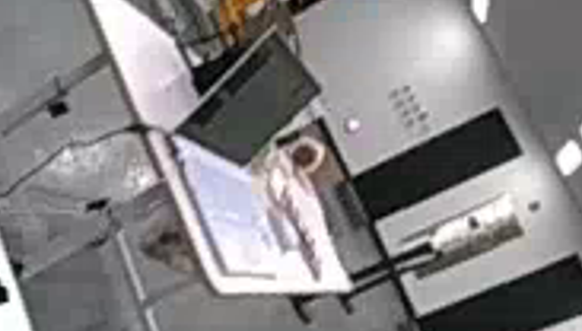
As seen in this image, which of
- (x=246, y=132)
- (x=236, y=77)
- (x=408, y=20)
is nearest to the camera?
(x=236, y=77)

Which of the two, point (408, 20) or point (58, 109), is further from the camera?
point (408, 20)

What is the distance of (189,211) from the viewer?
3.385 feet

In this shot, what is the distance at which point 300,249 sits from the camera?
63.91 inches

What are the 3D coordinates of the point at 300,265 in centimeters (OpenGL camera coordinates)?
(1.8, -22.6, -156.3)

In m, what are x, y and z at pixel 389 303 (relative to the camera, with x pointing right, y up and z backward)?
(1.219, -1.764, -8.941)

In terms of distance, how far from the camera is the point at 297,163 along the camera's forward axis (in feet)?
6.76

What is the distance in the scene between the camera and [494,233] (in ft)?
28.95

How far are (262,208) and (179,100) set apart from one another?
30.5 cm

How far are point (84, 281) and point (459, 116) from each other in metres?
7.14

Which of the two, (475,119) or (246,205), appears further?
(475,119)

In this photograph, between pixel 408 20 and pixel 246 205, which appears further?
pixel 408 20

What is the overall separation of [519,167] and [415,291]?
1.93 metres

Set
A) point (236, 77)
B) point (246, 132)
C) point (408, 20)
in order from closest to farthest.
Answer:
point (236, 77), point (246, 132), point (408, 20)

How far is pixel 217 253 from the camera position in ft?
3.48

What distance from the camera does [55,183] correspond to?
2.26 meters

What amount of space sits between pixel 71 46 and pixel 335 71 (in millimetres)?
6020

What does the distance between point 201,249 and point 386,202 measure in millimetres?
7988

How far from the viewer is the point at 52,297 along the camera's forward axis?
6.132ft

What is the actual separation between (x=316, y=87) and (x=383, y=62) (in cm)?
750.5

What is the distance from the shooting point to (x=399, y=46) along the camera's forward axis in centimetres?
870.1

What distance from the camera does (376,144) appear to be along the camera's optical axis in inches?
345.30

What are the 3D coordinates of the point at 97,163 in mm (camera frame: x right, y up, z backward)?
(-764, 9, -2659)
